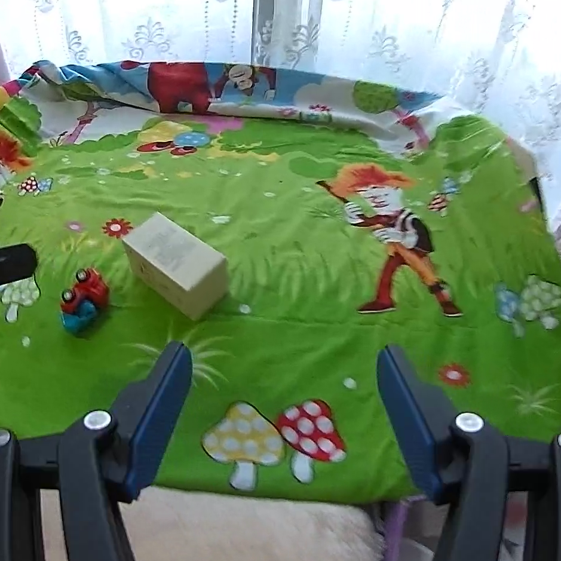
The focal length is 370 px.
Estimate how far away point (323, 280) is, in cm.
38.1
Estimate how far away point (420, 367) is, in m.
0.320
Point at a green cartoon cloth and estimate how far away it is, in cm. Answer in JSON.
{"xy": [340, 299], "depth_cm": 36.7}
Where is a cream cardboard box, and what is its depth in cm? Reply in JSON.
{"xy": [175, 272], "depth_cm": 30.8}
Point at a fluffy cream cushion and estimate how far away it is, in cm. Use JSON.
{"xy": [220, 550], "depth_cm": 16.6}
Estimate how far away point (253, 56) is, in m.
0.660
